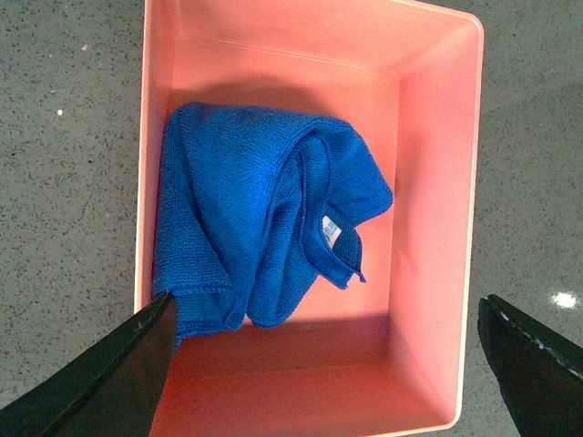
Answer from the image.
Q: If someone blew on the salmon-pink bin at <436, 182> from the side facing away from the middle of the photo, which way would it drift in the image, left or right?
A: left
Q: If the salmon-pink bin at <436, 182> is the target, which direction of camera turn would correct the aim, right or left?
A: right
